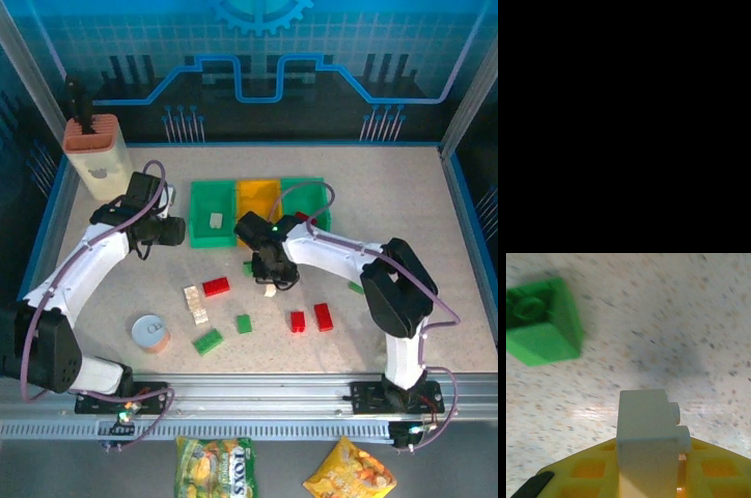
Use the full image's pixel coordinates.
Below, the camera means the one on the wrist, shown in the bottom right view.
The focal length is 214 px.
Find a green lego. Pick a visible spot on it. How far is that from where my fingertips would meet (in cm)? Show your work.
Where the fingertips would meet: pixel (653, 448), depth ≈ 9.3 cm
Green lego: pixel (537, 324), depth ≈ 9.1 cm
Ahead = object depth - fingertip depth = 9.1 - 9.3 = -0.2 cm
Right of the fingertips ≈ -5.0 cm
Down from the fingertips ≈ -5.4 cm
Distance = √(ahead² + right² + down²) = √((-0.2)² + (-5.0)² + (-5.4)²) = 7.4 cm
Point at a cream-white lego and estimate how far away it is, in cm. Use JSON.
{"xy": [647, 427], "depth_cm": 6.7}
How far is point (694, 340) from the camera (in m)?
0.12
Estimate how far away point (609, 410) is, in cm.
13.6
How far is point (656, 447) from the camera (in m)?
0.06
